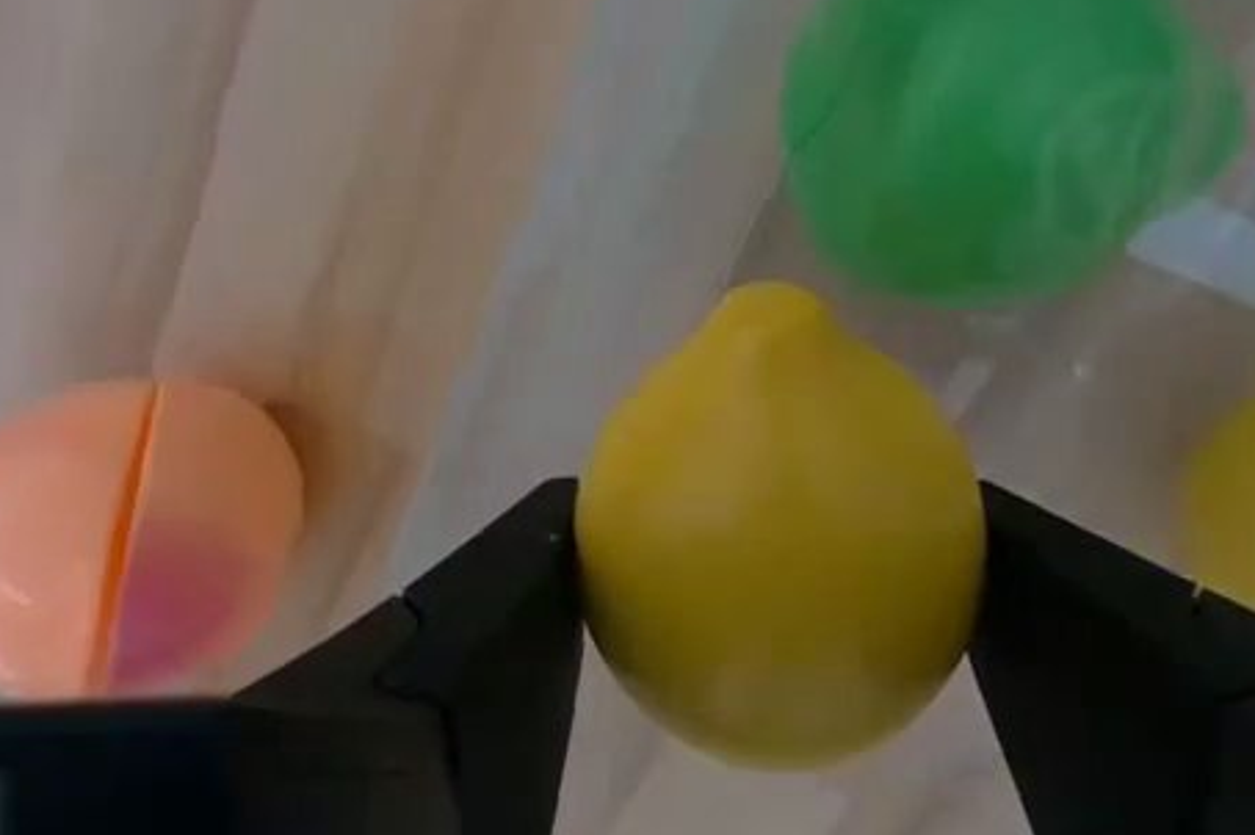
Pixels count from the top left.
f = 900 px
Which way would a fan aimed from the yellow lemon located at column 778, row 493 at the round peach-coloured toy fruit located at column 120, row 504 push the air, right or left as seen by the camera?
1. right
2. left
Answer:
2.
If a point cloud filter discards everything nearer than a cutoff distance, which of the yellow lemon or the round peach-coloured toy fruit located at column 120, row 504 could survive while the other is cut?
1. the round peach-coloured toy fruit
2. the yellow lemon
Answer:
1.
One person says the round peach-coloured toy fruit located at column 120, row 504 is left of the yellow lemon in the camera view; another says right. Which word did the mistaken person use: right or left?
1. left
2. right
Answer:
2.
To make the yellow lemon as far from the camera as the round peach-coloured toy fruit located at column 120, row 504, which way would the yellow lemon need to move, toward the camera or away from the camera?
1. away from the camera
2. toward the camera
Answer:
1.
